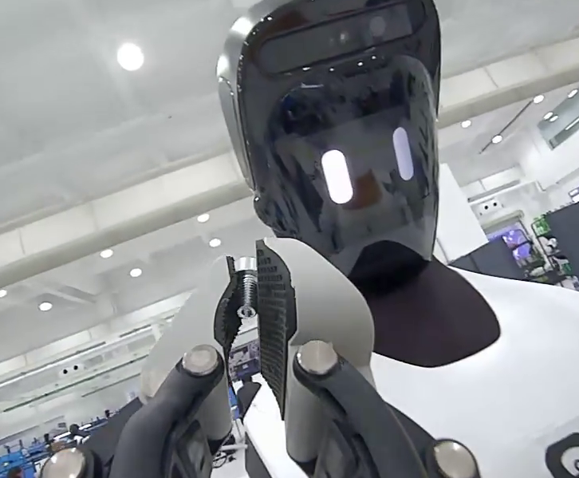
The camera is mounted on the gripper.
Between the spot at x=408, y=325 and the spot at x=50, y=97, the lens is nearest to the spot at x=408, y=325.
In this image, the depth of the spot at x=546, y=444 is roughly 18.1 cm.
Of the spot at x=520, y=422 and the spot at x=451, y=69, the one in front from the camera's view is the spot at x=520, y=422.
